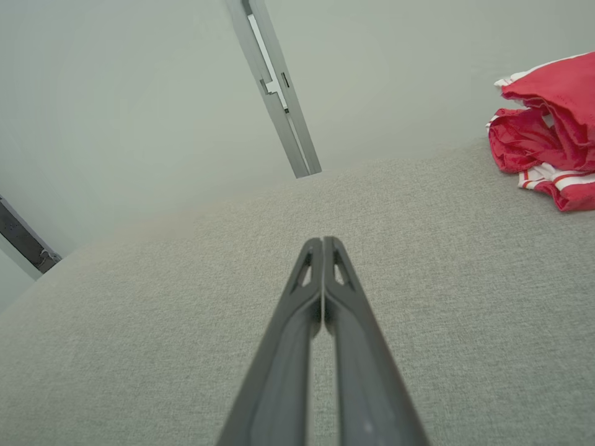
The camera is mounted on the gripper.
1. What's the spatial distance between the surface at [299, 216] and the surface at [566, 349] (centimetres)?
27.7
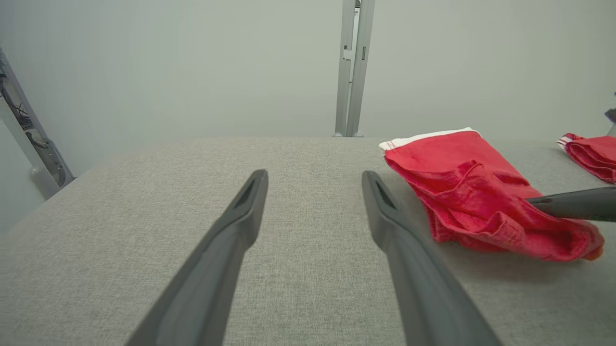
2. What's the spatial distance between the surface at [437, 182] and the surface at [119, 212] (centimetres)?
35.8
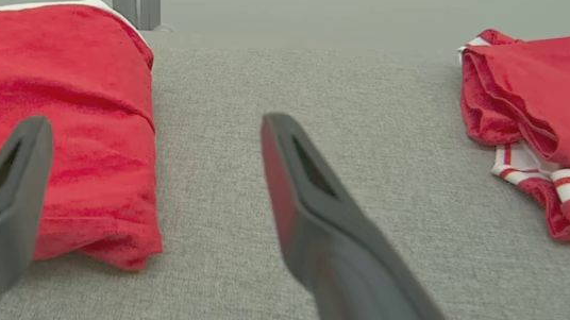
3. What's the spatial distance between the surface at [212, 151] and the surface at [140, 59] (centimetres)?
7.6
